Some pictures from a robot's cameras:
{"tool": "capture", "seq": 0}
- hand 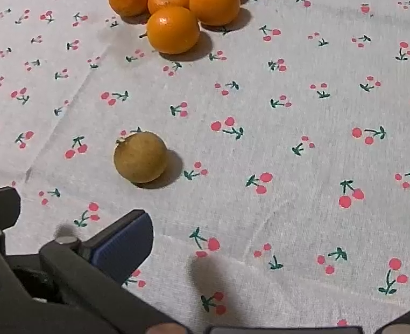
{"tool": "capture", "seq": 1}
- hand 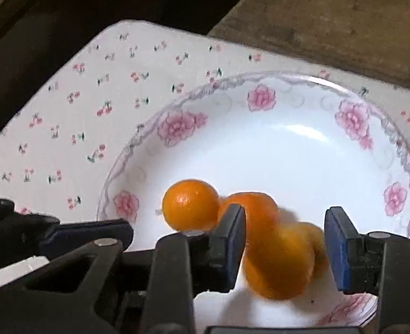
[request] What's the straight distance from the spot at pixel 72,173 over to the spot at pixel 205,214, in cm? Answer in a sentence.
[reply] The vector from the spot at pixel 72,173 to the spot at pixel 205,214 has a length of 14.2 centimetres.
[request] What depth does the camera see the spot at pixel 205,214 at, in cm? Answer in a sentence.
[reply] From where the picture was taken, the spot at pixel 205,214 is about 22.4 centimetres away.
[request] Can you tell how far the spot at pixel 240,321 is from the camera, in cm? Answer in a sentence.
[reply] Seen from the camera, the spot at pixel 240,321 lies at a depth of 20.6 centimetres.
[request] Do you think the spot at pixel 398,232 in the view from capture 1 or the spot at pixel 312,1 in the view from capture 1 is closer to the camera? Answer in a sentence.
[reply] Depth-wise, of the spot at pixel 398,232 in the view from capture 1 and the spot at pixel 312,1 in the view from capture 1, the nearer is the spot at pixel 398,232 in the view from capture 1.
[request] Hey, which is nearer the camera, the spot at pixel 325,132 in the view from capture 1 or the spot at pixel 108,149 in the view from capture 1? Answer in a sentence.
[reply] Between the spot at pixel 325,132 in the view from capture 1 and the spot at pixel 108,149 in the view from capture 1, the one more in the foreground is the spot at pixel 325,132 in the view from capture 1.
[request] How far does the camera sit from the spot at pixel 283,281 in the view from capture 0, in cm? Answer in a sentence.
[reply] In camera coordinates, the spot at pixel 283,281 in the view from capture 0 has a depth of 17.9 centimetres.
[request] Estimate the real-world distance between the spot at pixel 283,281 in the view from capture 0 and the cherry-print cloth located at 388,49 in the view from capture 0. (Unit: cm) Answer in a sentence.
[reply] The 3D distance between the spot at pixel 283,281 in the view from capture 0 and the cherry-print cloth located at 388,49 in the view from capture 0 comes to 17.0 centimetres.
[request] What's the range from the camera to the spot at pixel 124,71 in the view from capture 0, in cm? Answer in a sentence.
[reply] The z-distance from the camera to the spot at pixel 124,71 in the view from capture 0 is 26.9 centimetres.
